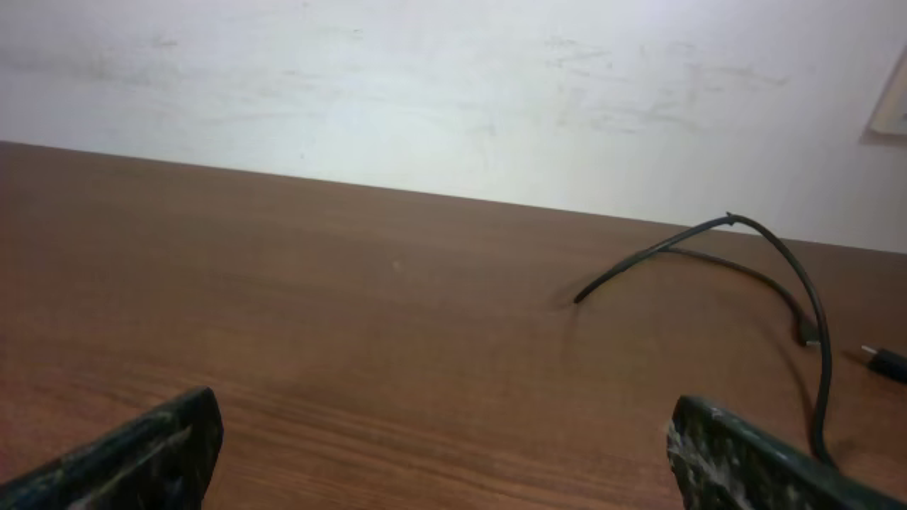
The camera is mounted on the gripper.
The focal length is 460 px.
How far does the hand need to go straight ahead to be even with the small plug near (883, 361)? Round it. around 0.23 m
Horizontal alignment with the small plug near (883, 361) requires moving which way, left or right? right
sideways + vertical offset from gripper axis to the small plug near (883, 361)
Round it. right 0.35 m, down 0.16 m
